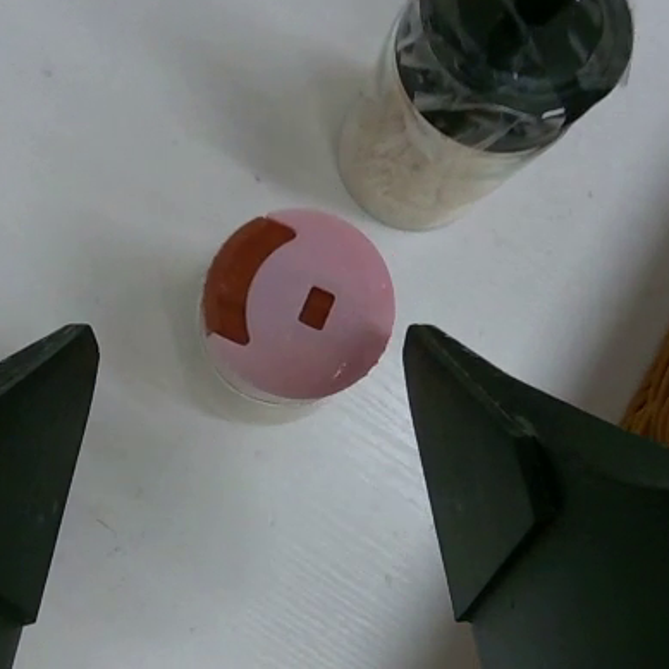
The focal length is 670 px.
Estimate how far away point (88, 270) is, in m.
0.26
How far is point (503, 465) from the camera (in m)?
0.09
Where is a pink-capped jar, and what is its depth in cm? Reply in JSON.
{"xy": [300, 306], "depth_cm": 16.0}
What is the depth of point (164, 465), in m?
0.25
